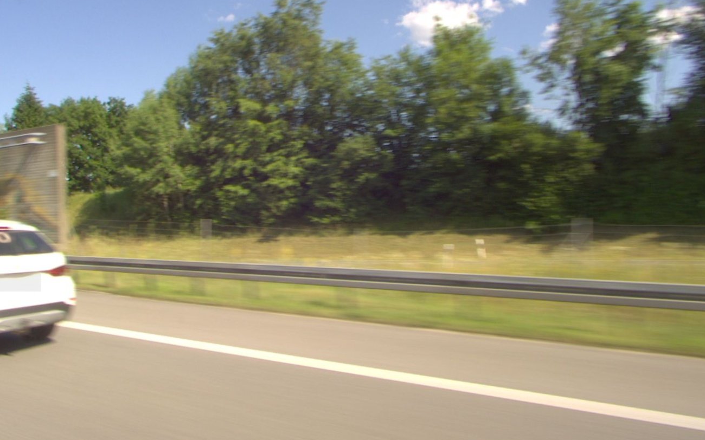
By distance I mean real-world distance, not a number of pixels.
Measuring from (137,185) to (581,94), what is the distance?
3270 centimetres

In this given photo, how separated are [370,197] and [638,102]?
52.3 feet

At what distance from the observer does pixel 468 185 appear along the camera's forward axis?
32535 millimetres

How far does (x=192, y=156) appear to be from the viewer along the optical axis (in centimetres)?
4761

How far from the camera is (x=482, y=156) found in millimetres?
32735

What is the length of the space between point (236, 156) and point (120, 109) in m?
33.8

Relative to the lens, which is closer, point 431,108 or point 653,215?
point 653,215

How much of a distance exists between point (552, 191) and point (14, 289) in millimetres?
29654

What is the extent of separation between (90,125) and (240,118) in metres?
32.3

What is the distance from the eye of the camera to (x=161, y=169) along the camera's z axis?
4188 centimetres

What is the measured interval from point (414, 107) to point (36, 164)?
24.1 meters

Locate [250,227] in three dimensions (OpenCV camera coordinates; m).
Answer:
(-8.05, 0.57, 41.13)

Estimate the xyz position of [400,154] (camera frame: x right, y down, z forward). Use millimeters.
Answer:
(3247, -4434, 37991)

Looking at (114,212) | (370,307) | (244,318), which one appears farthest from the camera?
(114,212)

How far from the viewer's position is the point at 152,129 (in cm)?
3970

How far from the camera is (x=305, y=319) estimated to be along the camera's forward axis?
8.48 meters

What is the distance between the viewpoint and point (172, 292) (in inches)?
421

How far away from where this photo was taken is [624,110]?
3256 centimetres

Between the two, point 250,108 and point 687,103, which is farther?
point 250,108

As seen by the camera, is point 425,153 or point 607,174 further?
point 425,153

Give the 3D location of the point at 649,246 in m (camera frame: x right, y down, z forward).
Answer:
(14.38, 1.27, 28.14)

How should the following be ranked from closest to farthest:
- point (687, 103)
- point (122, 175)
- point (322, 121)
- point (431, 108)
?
point (687, 103) < point (431, 108) < point (322, 121) < point (122, 175)

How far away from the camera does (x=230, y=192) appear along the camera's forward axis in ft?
131
